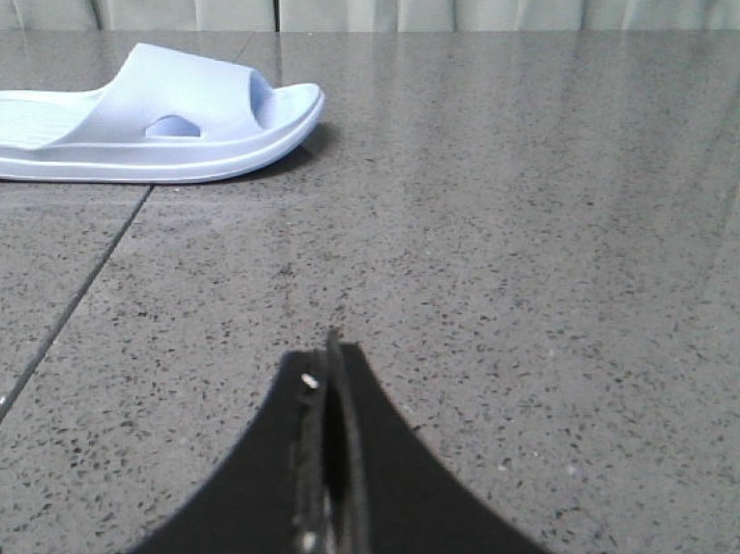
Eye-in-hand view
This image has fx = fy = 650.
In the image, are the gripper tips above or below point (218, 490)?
The gripper tips appear above point (218, 490) in the image.

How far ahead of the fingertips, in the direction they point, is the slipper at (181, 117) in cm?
Still 26.7 cm.

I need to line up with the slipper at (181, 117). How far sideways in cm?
Roughly 7.9 cm left.

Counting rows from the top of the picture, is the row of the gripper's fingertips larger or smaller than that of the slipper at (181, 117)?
The row number is larger for the gripper's fingertips.

